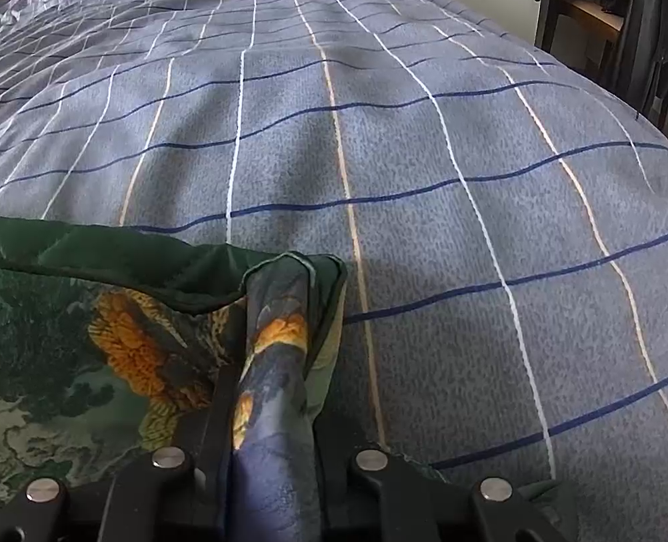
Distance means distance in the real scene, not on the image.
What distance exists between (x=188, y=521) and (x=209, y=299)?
0.070 meters

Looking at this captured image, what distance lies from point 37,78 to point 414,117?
14.14 inches

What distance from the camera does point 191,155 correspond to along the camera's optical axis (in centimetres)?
16.9

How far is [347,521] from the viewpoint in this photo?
0.064 meters

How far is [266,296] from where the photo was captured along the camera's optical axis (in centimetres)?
11.1

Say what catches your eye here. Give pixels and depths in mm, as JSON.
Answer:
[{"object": "bed", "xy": [473, 183], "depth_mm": 149}]

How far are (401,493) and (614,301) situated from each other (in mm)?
100

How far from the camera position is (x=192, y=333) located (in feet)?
0.359

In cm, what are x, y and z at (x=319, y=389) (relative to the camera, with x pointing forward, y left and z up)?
(9.9, 0.3, -2.9)

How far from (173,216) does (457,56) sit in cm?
20.2

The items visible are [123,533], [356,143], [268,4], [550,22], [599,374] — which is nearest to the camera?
[123,533]

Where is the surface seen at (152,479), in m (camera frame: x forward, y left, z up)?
(0.063, 0.032, -0.039)

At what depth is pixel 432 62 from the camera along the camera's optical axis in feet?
0.734

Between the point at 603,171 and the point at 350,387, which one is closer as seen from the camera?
the point at 350,387

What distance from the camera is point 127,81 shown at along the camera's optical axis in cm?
24.1

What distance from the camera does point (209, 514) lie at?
6.1cm

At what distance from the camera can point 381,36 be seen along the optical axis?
27.2 cm

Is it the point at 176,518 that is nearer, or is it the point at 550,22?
the point at 176,518
